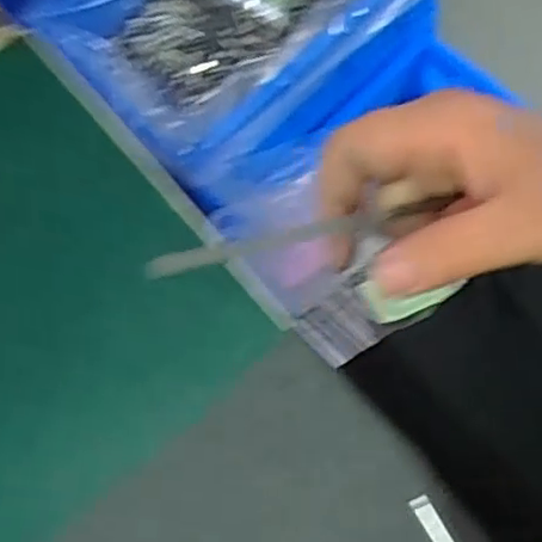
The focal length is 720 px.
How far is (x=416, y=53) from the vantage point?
0.87 m

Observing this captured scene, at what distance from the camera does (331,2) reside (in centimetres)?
90.6

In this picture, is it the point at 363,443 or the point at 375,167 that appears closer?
the point at 363,443

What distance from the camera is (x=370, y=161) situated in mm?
240

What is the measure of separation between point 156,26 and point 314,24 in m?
0.19

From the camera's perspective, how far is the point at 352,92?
844mm

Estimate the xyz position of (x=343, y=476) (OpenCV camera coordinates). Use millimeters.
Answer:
(22, 62, 212)

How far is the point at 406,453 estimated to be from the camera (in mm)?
211

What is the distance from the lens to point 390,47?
84.1 cm

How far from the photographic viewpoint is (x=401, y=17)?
2.671 ft

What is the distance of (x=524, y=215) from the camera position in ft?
0.71

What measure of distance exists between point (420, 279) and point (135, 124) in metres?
0.60

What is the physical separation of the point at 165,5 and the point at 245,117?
24.1 centimetres

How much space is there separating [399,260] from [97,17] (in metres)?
0.78

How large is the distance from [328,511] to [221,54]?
771 millimetres

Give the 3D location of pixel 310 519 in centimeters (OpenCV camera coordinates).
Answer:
(1.2, 7.4, 20.8)

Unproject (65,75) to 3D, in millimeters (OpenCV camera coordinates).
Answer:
(-71, -69, 278)

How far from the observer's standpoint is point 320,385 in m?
0.22
